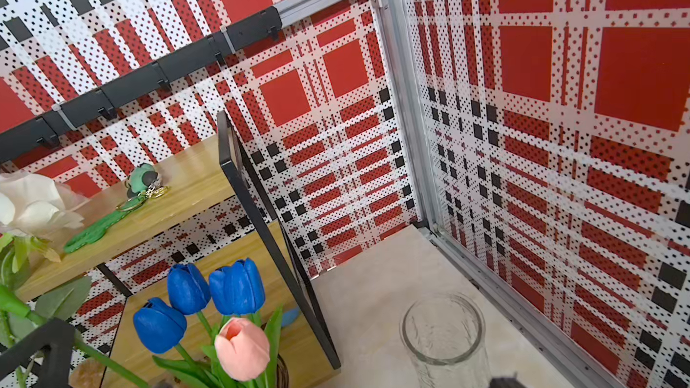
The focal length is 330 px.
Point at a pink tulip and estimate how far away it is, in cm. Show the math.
Location: (241, 345)
Edge pixels: (219, 333), (265, 367)
Size in the image = √((265 - 219)² + (367 - 333)²) = 57 px
Physical size ≈ 3.8 cm
Depth = focal length · physical size / size in the image = 330 · 3.8 / 57 = 22.0 cm
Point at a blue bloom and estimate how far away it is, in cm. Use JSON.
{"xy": [189, 295], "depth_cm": 29.4}
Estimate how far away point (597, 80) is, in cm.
29.3
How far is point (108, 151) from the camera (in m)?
0.506
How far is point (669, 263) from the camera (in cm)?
30.7
